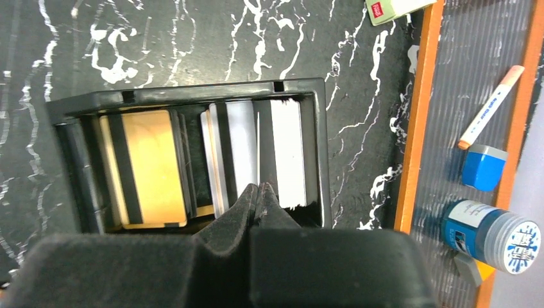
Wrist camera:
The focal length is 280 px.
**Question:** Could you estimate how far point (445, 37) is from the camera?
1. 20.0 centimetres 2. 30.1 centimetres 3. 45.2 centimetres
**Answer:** 2

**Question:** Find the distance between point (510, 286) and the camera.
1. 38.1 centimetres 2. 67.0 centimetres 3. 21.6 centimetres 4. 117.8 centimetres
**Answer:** 1

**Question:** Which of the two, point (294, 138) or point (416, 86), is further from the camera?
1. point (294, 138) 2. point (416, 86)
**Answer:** 2

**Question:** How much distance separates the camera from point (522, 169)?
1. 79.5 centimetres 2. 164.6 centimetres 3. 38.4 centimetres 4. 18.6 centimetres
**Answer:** 3

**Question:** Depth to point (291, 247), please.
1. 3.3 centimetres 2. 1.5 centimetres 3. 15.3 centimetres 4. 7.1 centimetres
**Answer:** 1

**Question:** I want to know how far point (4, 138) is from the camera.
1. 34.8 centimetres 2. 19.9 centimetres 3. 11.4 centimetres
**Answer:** 2

